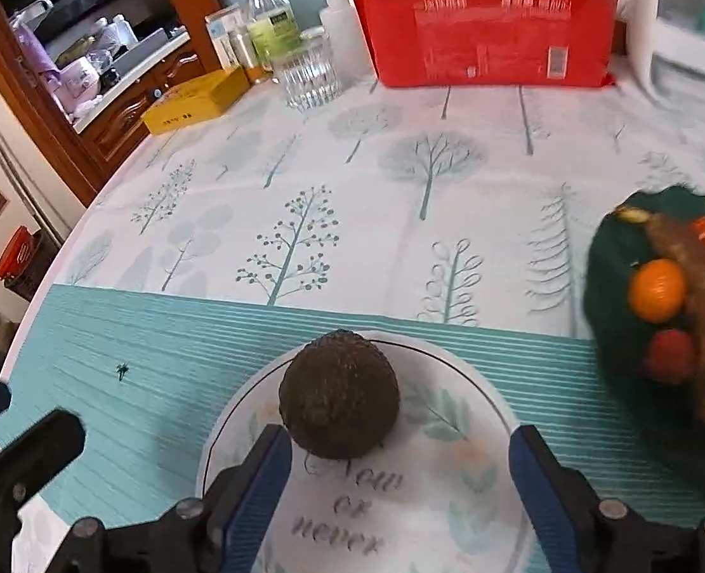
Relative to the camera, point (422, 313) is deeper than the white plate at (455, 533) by 8 centimetres.
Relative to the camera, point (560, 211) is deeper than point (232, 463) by 4 centimetres.
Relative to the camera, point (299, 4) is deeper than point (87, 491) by 25 centimetres.
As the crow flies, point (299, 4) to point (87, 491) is 66 centimetres.
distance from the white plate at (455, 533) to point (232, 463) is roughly 14 centimetres
